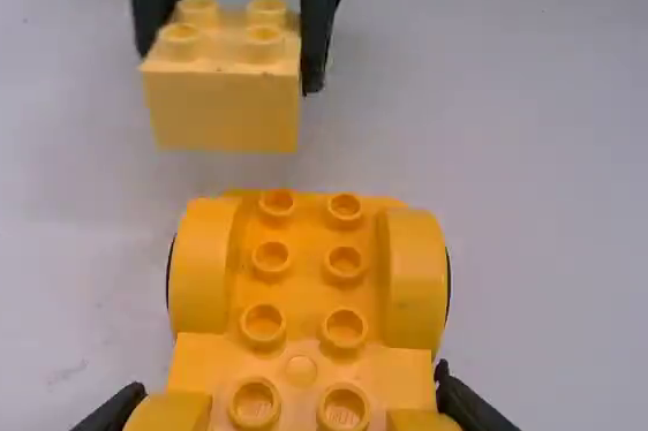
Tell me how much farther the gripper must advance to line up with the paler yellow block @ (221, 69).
0.024 metres.
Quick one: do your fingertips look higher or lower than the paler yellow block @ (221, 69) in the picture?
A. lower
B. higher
A
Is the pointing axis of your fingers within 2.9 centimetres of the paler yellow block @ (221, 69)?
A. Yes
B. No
B
